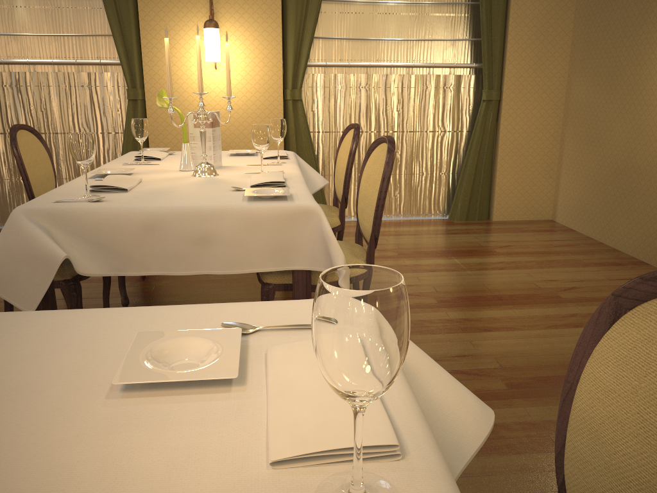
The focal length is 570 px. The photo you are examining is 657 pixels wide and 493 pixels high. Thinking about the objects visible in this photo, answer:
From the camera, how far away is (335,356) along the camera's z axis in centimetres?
47

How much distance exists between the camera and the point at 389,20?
4754mm

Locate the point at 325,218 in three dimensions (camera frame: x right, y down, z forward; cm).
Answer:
(-1, -10, 198)

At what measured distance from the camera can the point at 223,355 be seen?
0.80 meters

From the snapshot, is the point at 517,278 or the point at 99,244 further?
the point at 517,278

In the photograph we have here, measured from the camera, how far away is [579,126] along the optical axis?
466 centimetres

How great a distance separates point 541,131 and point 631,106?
966 millimetres

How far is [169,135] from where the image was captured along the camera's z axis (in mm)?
4578

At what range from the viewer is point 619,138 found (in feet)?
13.6

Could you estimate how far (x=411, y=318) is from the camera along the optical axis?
9.59ft

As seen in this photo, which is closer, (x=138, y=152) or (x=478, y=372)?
(x=478, y=372)

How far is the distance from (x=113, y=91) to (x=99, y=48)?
13.6 inches

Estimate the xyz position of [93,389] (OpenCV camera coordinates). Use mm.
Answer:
(-310, 189, 751)

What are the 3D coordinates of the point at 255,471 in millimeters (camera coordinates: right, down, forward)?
(-76, 234, 593)

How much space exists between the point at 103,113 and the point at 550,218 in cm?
396

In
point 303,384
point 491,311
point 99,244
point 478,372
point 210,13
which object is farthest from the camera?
point 210,13

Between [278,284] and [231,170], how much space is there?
82 centimetres

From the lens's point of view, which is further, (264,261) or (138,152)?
(138,152)

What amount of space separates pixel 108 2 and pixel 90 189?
2725 mm

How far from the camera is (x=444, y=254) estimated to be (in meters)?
4.05

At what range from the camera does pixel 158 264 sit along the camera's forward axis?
1968mm

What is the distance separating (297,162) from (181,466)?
2.66m

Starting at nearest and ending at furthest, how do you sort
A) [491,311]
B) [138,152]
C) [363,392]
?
[363,392], [491,311], [138,152]
